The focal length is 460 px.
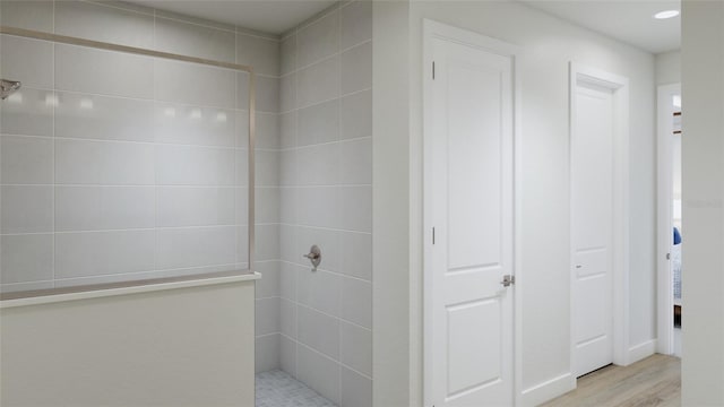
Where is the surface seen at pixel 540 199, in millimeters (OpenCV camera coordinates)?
(1202, -27, 3137)

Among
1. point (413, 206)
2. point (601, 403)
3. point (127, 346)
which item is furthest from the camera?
point (601, 403)

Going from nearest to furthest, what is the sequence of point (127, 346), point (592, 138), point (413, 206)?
point (127, 346) < point (413, 206) < point (592, 138)

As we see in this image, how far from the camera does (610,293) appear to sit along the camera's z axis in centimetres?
383

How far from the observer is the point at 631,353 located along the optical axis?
391cm

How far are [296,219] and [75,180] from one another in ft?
5.68

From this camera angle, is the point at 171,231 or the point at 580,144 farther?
the point at 580,144

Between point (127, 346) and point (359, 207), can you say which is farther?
point (359, 207)

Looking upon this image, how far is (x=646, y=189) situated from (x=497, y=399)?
97.9 inches

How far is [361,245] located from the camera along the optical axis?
2.81 metres

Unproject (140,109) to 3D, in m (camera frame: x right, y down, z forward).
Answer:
(-0.96, -0.41, 2.01)

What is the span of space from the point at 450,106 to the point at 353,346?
5.11 feet

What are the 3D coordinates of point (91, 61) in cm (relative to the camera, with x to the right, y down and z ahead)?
(-114, -59, 195)

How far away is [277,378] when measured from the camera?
351cm

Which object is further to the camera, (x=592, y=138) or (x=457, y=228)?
(x=592, y=138)

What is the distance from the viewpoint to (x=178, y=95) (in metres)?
2.09

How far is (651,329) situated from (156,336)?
4137 millimetres

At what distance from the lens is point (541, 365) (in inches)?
123

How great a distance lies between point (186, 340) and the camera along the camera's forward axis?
2094 mm

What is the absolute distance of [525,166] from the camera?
9.98 ft

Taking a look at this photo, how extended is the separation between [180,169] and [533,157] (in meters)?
2.21

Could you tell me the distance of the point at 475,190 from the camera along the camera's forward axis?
2.75 metres

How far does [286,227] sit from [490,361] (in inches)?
68.2
